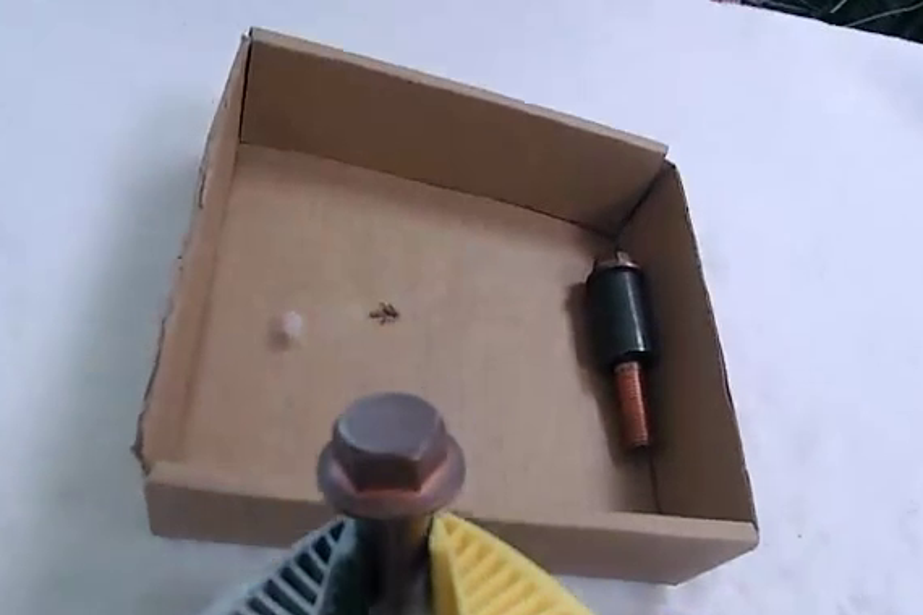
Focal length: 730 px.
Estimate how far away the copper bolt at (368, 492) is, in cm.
11.3
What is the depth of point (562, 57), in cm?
36.0
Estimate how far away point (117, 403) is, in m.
0.193
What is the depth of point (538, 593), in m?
0.107
